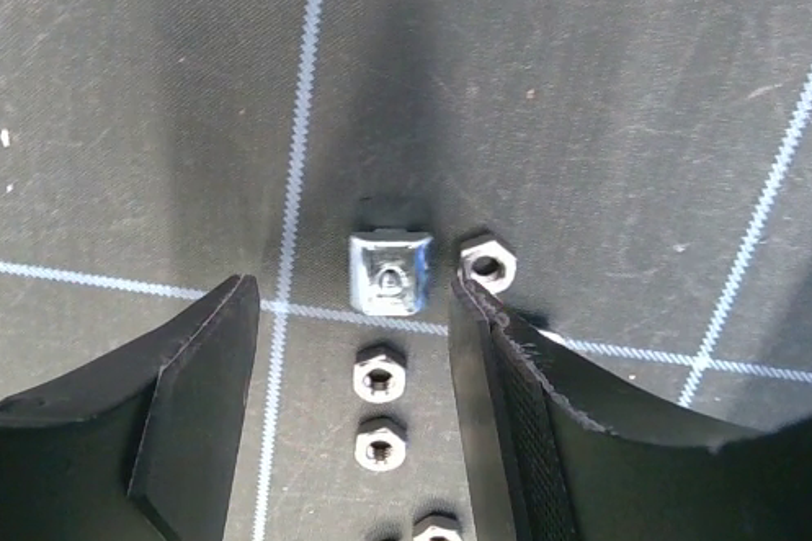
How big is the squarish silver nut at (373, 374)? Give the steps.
Physical size ≈ 1.3 cm
Edges: (353, 374), (406, 374)
Size in pixels = 406 − 353 = 53 px
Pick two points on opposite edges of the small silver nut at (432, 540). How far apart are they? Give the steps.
Physical size ≈ 1.4 cm
Edges: (414, 540), (461, 540)
Size in pixels = 461 − 414 = 47 px
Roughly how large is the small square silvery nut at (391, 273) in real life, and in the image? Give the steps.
Physical size ≈ 2.1 cm
Edges: (391, 231), (391, 316)
Size in pixels = 316 − 231 = 85 px
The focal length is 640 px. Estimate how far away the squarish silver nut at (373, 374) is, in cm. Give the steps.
Depth = focal length × physical size ÷ size in pixels = 640 × 1.3 ÷ 53 = 15.7 cm
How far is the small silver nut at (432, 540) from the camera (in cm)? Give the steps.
Depth = focal length × physical size ÷ size in pixels = 640 × 1.4 ÷ 47 = 19.1 cm
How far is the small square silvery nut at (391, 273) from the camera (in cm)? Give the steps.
Depth = focal length × physical size ÷ size in pixels = 640 × 2.1 ÷ 85 = 15.8 cm
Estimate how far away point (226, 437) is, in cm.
11.8
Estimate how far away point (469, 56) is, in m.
0.14
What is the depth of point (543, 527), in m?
0.07
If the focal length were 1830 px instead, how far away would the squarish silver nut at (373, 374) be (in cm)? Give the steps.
Depth = focal length × physical size ÷ size in pixels = 1830 × 1.3 ÷ 53 = 44.9 cm
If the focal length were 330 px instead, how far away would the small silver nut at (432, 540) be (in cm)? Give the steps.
Depth = focal length × physical size ÷ size in pixels = 330 × 1.4 ÷ 47 = 9.8 cm
